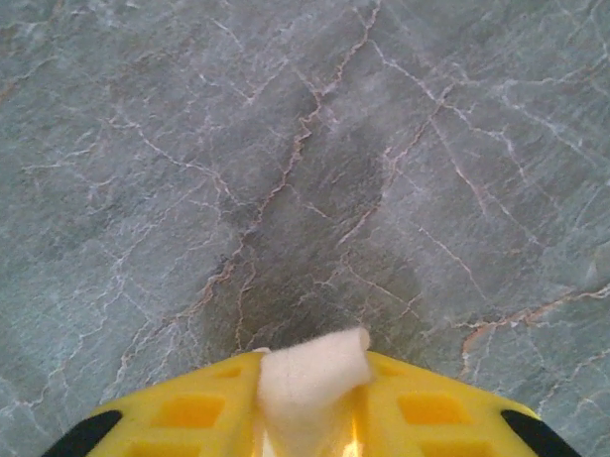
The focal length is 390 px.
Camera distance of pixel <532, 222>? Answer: Pixel <532, 222> appears at a camera distance of 9.0 cm.
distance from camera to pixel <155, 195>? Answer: Seen from the camera, pixel <155, 195> lies at a depth of 9.2 cm.
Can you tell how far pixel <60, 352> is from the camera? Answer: Pixel <60, 352> lies at roughly 9.9 cm from the camera.
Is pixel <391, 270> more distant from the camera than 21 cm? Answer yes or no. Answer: No.
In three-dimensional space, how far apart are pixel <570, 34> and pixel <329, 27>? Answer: Going straight from pixel <570, 34> to pixel <329, 27> covers 5.3 cm.
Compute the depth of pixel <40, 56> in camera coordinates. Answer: The image puts pixel <40, 56> at a depth of 8.9 cm.
